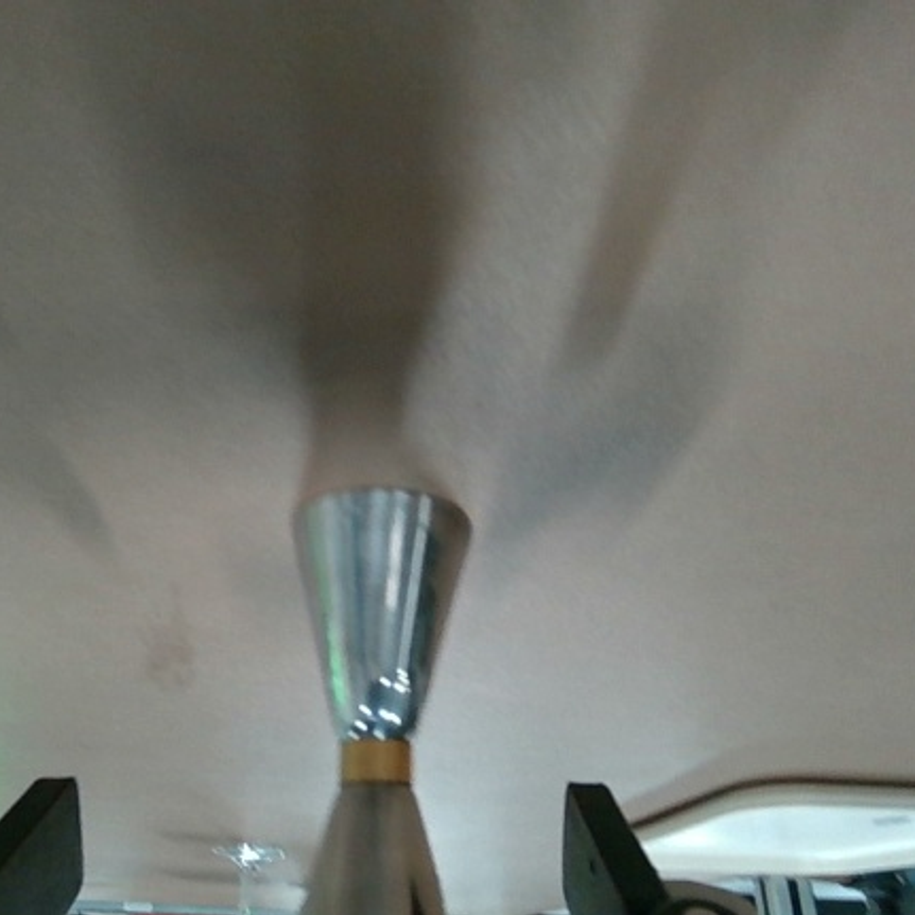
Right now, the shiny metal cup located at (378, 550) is 5.7 cm from the gripper tips.
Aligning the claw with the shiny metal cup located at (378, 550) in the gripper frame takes 1.1 cm right and 5.5 cm up.
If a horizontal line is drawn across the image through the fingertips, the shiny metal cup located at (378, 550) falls above it.
